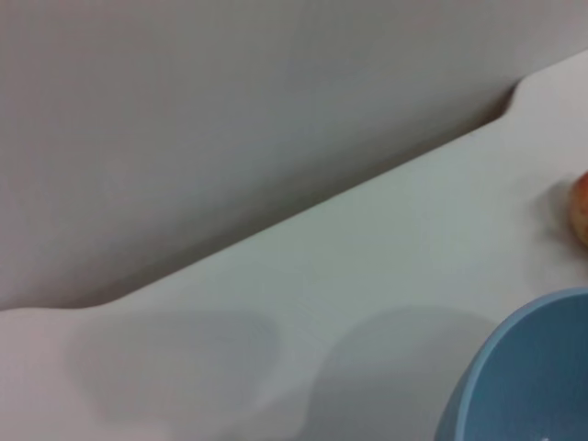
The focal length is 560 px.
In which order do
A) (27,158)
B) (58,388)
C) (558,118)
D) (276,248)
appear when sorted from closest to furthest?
(27,158)
(58,388)
(276,248)
(558,118)

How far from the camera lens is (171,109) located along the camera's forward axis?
0.256 m

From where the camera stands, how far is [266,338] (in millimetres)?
302

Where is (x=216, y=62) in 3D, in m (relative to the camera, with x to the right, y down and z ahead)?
(-0.032, -0.071, 0.249)

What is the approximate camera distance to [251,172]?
0.331 meters

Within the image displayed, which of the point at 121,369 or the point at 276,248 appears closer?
the point at 121,369

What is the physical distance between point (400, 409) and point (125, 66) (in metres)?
0.209

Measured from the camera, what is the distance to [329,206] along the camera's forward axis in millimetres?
357

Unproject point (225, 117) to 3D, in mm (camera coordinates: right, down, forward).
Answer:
(-31, -53, 280)

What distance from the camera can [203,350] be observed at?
29.5 cm

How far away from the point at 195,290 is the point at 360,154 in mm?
155

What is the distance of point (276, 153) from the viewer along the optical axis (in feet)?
1.086

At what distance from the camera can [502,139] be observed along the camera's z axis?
0.407 metres

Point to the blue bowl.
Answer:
(528, 377)

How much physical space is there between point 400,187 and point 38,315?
230mm

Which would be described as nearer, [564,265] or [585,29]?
[564,265]

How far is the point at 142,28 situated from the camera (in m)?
0.214

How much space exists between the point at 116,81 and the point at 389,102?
19.0cm
